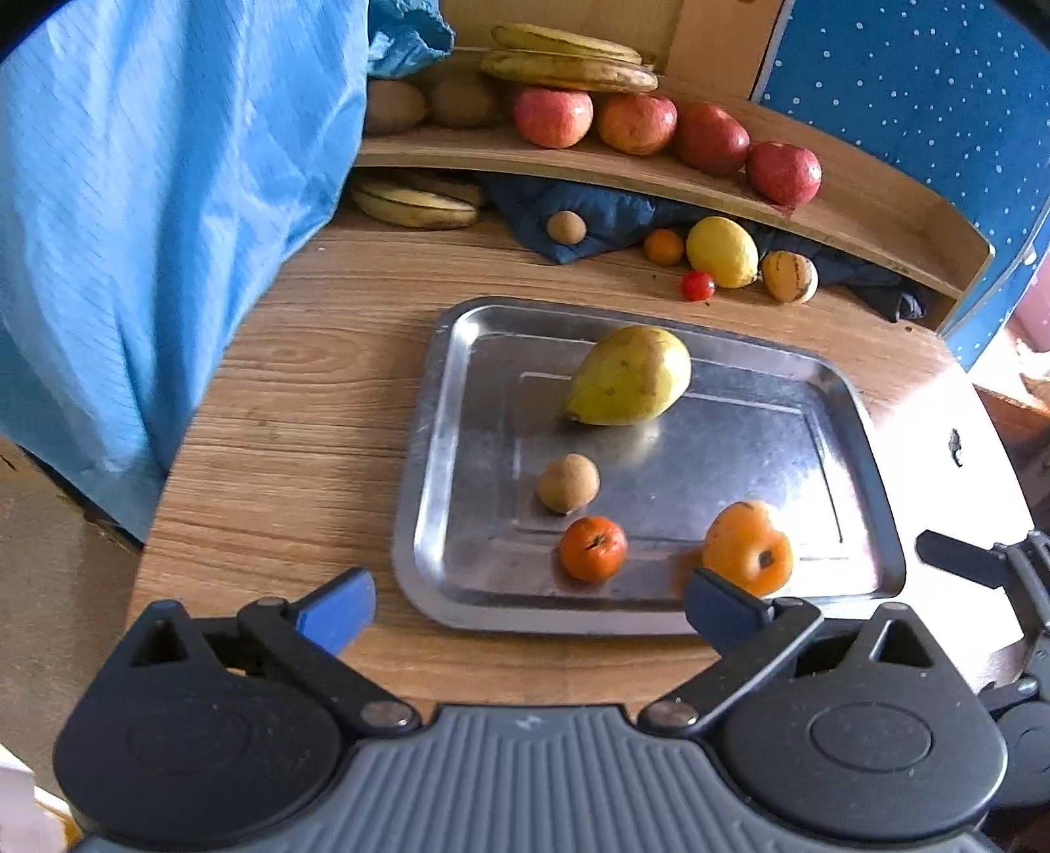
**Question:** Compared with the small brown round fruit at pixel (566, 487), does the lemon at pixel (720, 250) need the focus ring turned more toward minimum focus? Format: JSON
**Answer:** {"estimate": "no"}

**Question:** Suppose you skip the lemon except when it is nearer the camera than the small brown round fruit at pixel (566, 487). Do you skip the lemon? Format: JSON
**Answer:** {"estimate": "yes"}

